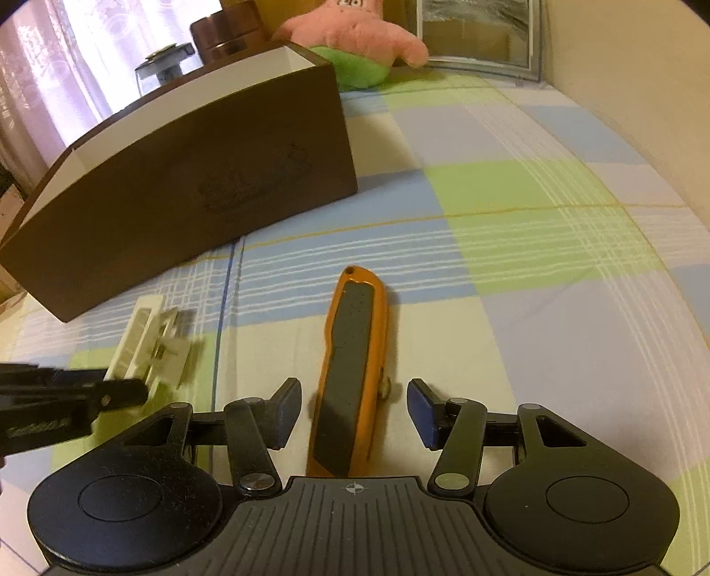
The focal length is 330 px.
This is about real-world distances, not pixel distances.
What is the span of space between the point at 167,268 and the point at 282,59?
0.311 meters

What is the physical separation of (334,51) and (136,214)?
348 mm

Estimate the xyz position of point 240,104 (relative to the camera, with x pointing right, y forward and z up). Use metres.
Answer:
(-0.076, 0.182, 0.135)

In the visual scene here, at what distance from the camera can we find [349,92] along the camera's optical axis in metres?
0.426

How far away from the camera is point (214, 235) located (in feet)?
0.845

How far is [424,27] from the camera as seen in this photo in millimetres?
389

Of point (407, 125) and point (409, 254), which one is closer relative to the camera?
point (409, 254)

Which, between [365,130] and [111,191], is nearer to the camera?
[111,191]

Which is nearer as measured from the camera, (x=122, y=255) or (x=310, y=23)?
(x=122, y=255)

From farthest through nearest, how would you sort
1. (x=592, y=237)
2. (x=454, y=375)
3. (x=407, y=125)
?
1. (x=407, y=125)
2. (x=592, y=237)
3. (x=454, y=375)

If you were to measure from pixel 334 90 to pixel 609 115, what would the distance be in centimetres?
38.4

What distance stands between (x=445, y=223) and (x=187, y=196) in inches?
7.76

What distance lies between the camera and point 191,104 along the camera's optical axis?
346mm

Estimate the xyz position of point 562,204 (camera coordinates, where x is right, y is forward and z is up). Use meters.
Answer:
(0.175, 0.231, 0.088)

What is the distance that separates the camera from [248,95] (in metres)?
0.179

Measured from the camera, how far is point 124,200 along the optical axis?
0.199 m

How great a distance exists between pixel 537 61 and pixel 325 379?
548 millimetres

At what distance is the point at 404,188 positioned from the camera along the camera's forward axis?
268 millimetres

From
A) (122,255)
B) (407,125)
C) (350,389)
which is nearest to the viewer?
(350,389)

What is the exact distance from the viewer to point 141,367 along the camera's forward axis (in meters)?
0.172

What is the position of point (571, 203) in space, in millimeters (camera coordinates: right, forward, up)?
(186, 230, 90)

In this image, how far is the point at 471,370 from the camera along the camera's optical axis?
0.562ft

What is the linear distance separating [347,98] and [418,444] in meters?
0.454
